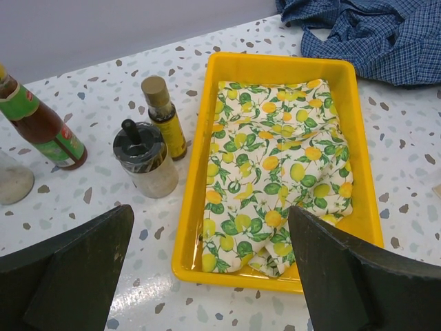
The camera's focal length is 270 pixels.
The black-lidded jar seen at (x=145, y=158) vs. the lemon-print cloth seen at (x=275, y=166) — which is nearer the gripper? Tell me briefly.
closer: the black-lidded jar

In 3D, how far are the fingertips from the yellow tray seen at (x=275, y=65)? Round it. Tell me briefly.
Roughly 0.39 meters.

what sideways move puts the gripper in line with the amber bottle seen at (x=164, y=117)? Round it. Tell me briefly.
Should be 0.07 meters left.

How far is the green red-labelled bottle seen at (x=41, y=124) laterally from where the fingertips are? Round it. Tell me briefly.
Something like 0.23 meters left.

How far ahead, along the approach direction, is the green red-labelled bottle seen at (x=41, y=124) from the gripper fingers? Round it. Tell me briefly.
Estimated 0.19 meters.

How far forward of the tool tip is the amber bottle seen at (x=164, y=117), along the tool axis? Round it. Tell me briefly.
0.20 meters more.

